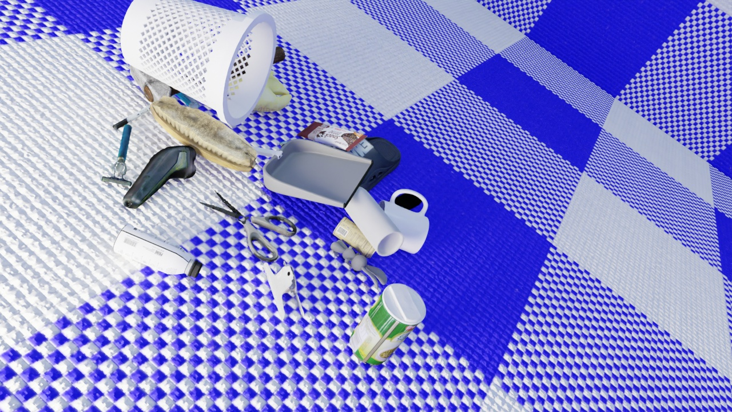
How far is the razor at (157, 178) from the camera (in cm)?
82.4
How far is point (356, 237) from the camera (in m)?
0.91
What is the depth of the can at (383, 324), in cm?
76.1
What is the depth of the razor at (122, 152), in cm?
84.0
